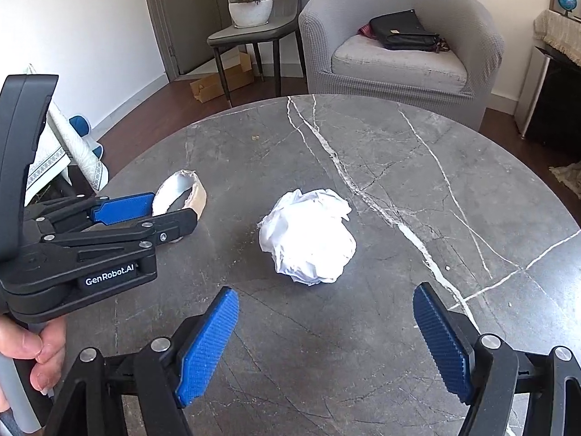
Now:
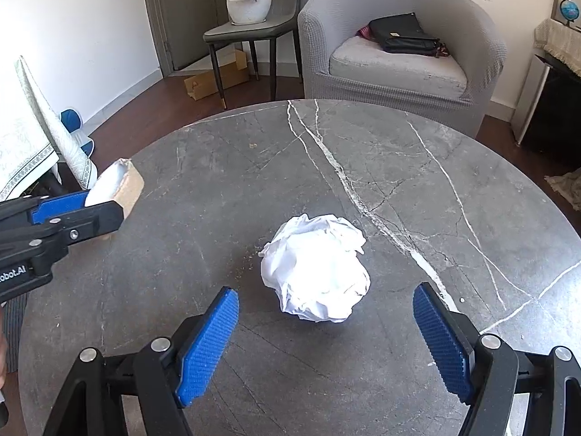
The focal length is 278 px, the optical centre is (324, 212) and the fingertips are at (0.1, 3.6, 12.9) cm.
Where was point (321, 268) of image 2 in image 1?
[311, 233]
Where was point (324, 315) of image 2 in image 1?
[313, 274]
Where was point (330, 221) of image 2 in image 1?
[319, 193]
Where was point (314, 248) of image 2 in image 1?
[304, 215]
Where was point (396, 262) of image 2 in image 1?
[384, 234]
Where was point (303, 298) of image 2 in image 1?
[294, 259]
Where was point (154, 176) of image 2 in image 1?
[165, 168]
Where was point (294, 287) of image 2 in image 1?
[285, 248]
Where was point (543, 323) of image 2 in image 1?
[531, 292]
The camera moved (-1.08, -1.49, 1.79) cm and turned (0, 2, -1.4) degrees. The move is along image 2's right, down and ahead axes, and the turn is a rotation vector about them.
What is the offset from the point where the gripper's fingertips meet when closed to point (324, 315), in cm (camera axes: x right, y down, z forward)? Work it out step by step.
In image 1: (313, 274)
Lens distortion: too large to triangulate
Estimated depth ≈ 11.7 cm
Right of the camera ≈ 0.0 cm
Down from the camera ≈ 4.6 cm
Offset = (right, down, depth) - fingertips = (0.0, 4.6, 11.7) - (0.1, 3.6, 12.9) = (-0.1, 1.0, -1.2) cm
Between the fingers? yes
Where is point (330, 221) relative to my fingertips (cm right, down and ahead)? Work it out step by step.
In image 1: (319, 193)
Lens distortion: small
Without the rotation = (319, 193) rotated by (0, -2, 1.4) degrees = (310, 193)
Disparity in y = 193 - 221 = -28 px
Pixels from centre = 193 - 212 = -19 px
Depth = (focal length × move down - pixels from centre × move ahead) / disparity = (278 × (-1.49) - (-19) × 1.79) / (-28) = (-414.22 - (-34.01)) / (-28) = -380.21 / (-28) = 13.6 cm
Right of the camera = (x - centre x) × depth / focal length = (330 - 324) × 13.6 / 278 = 0.3 cm
Down from the camera = (y - centre y) × depth / focal length = (221 - 212) × 13.6 / 278 = 0.4 cm
Offset = (right, down, depth) - fingertips = (0.3, 0.4, 13.6) - (0.1, 3.6, 12.9) = (0.2, -3.2, 0.7) cm
Between the fingers? no
